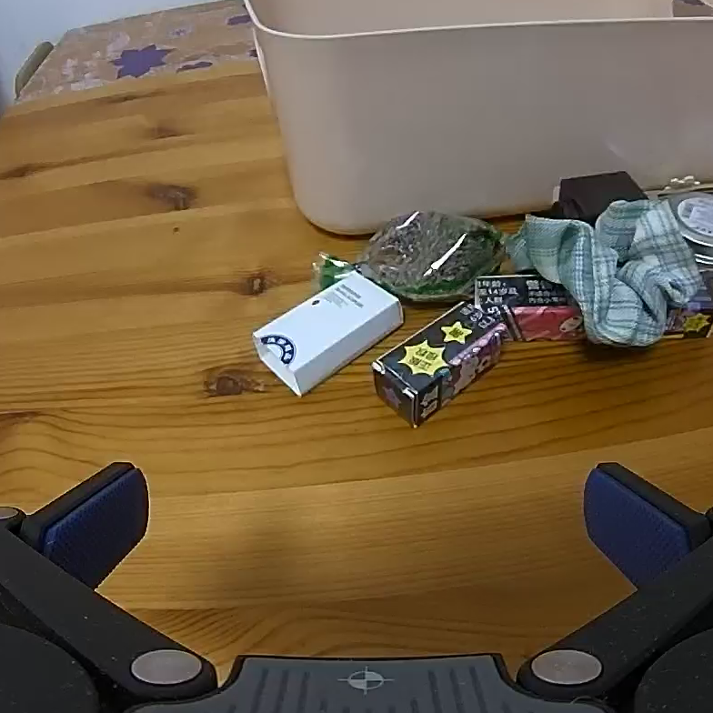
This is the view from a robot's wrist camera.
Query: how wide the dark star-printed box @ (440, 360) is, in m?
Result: About 0.030 metres across.
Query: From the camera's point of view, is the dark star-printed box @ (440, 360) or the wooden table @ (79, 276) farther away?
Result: The wooden table is further away.
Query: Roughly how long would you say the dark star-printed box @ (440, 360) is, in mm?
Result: It's about 62 millimetres long.
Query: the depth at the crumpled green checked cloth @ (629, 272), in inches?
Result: Estimated at 10.1 inches.
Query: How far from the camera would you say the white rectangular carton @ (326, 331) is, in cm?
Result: Roughly 28.9 centimetres from the viewpoint.
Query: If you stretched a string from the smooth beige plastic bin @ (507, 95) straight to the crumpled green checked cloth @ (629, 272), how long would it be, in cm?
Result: I get 9.9 centimetres.
